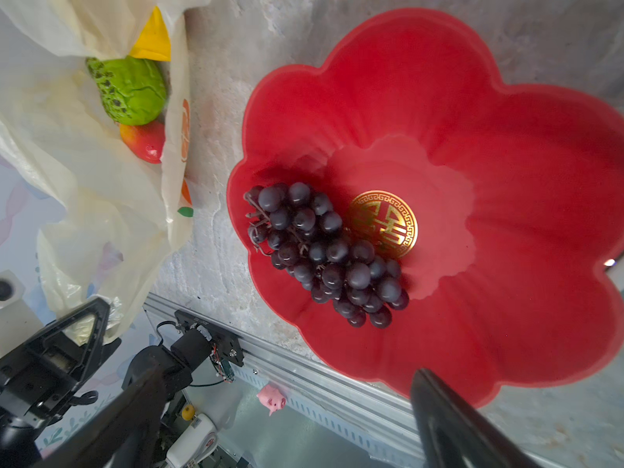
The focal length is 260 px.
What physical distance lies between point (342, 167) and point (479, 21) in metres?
0.11

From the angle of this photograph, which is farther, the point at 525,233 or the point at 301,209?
the point at 301,209

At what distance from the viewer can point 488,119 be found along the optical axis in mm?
136

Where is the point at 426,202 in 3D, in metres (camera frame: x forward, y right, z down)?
(0.200, 0.082, -0.021)

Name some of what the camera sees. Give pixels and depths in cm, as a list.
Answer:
- green ball (132, 89): 25.1 cm

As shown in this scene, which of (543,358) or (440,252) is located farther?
(440,252)

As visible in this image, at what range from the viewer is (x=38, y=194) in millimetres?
502

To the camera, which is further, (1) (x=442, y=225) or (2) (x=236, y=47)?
(2) (x=236, y=47)

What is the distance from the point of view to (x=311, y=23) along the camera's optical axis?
18.9 centimetres

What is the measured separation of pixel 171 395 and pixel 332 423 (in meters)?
0.26

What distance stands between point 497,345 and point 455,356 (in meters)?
0.03

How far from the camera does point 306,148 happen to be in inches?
8.56

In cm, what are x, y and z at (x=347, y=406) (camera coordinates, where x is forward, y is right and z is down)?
(36.4, 4.7, 22.1)

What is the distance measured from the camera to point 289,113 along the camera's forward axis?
0.623ft

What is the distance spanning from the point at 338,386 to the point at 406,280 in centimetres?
20.1

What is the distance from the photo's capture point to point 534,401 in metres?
0.22

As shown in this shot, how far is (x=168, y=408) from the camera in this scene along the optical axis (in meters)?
0.83

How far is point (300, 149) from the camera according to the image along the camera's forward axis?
0.712 ft
